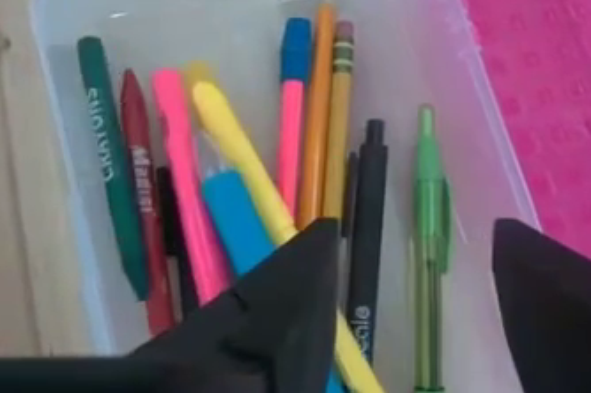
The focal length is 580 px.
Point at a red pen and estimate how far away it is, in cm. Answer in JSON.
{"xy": [135, 117], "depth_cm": 18.3}
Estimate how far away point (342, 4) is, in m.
0.219
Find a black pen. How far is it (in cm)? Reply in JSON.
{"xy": [374, 153], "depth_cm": 20.2}
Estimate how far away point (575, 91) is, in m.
0.244
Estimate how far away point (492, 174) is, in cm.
19.5
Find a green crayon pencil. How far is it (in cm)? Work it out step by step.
Location: (91, 50)
Opposite edges: (88, 38), (142, 300)
Size in pixels = sqrt((142 - 88)**2 + (300 - 38)**2) = 268 px
Actual size ~ 8.5 cm
Depth = focal length * actual size / size in pixels = 580 * 8.5 / 268 = 18.4 cm
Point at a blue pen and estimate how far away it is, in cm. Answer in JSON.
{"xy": [248, 246], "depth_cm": 17.2}
